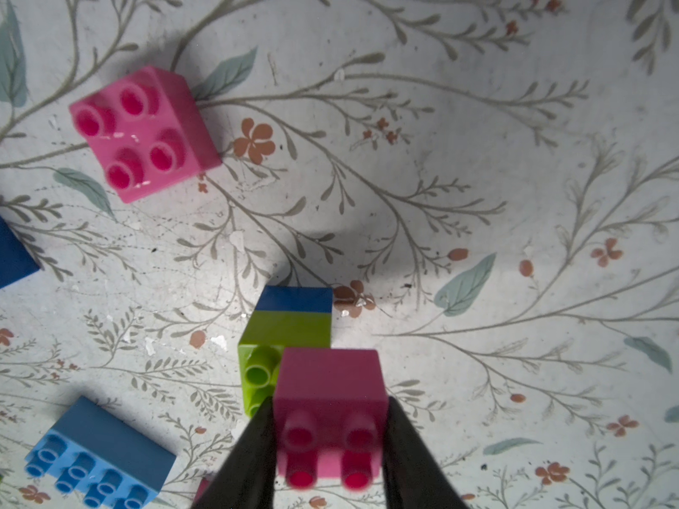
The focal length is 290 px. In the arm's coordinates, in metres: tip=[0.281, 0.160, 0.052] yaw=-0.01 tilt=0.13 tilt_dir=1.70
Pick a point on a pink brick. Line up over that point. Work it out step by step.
Pink brick: pixel (329, 379)
Where the gripper would land: (335, 411)
Error right in the image ≈ -0.002 m
Error up in the image ≈ 0.017 m
Image right, in the arm's axes = (cos(yaw), sin(yaw)) = (cos(-0.01), sin(-0.01)) = (1.000, -0.010)
Image up, in the arm's axes = (-sin(yaw), cos(yaw)) = (0.010, 1.000)
Move = error right × image right + error up × image up = -0.002 × (1.000, -0.010) + 0.017 × (0.010, 1.000) = (-0.002, 0.017) m
Goal = tip + move = (0.281, 0.160) + (-0.002, 0.017) = (0.279, 0.177) m
Distance to move = √((-0.002)² + 0.017²) = 0.017 m
Lined up to begin with (within 0.02 m)? 0.017 < 0.02, so yes
